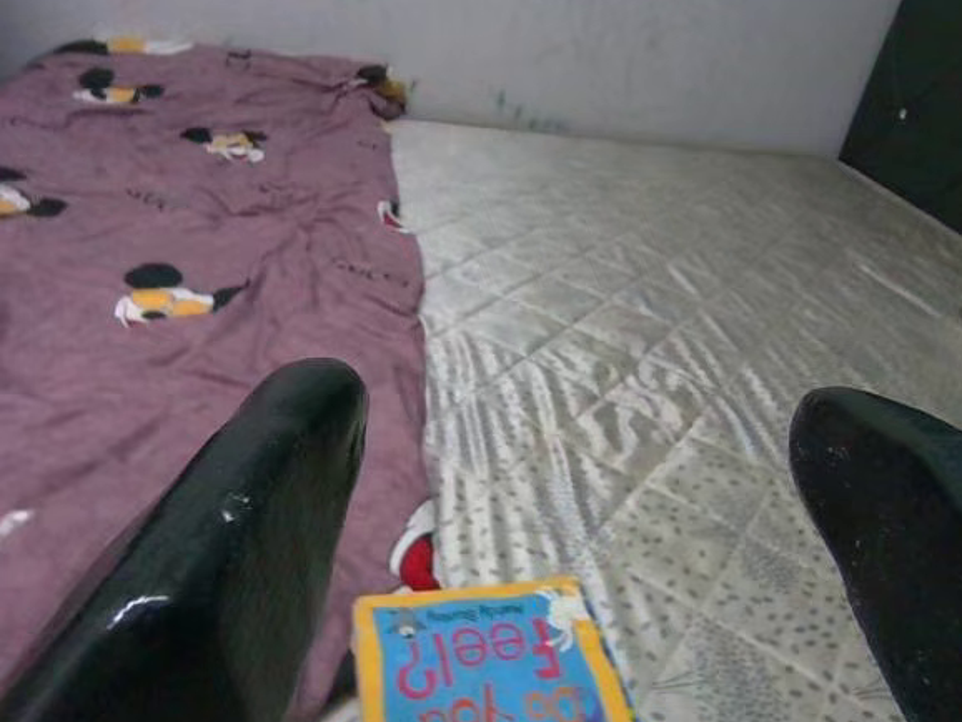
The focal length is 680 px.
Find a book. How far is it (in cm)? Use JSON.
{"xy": [498, 684], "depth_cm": 41.3}
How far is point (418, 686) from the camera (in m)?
0.400
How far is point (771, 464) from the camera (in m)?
0.647
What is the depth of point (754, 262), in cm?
105.4
